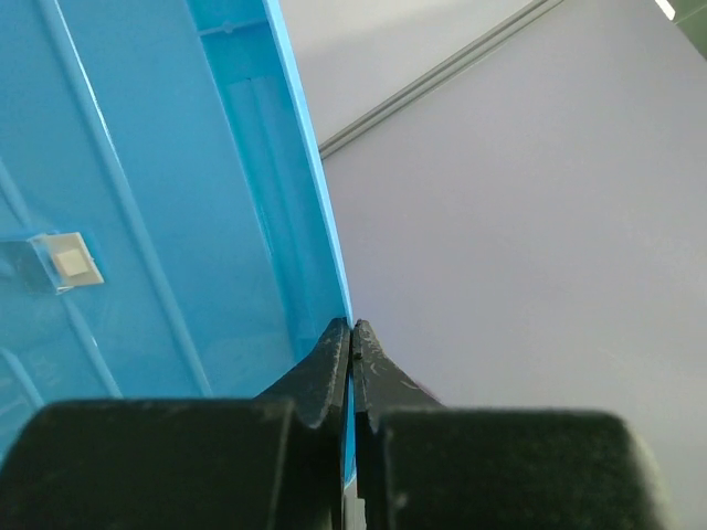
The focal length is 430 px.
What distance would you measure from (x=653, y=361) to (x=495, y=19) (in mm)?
726

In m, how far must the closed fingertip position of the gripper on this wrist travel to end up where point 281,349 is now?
0.029

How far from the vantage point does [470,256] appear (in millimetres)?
899

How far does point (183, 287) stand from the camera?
0.489ft

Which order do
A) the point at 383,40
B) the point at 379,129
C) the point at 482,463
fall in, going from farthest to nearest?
1. the point at 379,129
2. the point at 383,40
3. the point at 482,463

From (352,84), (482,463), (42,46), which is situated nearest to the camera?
(482,463)

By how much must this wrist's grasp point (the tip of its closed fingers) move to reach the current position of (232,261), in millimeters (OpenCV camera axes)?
(-39, -22, -5)

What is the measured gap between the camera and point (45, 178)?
0.134m

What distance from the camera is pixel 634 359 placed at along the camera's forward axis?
0.745 m

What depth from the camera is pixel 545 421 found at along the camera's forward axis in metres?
0.033

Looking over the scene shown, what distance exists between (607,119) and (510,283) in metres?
0.352

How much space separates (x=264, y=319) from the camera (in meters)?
0.154

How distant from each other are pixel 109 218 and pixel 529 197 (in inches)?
33.20

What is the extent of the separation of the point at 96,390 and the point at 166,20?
13.8 cm

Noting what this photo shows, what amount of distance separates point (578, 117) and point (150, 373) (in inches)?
35.24

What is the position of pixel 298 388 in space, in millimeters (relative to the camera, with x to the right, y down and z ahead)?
(-11, 23, 84)

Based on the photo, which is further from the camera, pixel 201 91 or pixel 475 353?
pixel 475 353

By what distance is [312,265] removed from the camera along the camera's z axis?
0.465 feet

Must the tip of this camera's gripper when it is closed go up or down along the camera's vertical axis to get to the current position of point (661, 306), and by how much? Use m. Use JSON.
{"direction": "down", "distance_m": 0.045}

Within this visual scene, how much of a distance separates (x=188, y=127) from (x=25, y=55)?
0.047m

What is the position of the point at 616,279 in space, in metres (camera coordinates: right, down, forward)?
(0.470, 0.019, 0.766)

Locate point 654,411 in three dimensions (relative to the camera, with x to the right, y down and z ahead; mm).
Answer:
(511, 243, 726)

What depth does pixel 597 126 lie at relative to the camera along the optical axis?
2.638 feet

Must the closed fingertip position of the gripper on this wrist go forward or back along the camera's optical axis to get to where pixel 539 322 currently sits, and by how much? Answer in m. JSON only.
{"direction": "forward", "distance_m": 0.675}

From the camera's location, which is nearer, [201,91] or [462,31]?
[201,91]

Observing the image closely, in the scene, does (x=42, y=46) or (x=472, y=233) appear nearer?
(x=42, y=46)

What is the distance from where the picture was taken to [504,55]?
90.4 cm
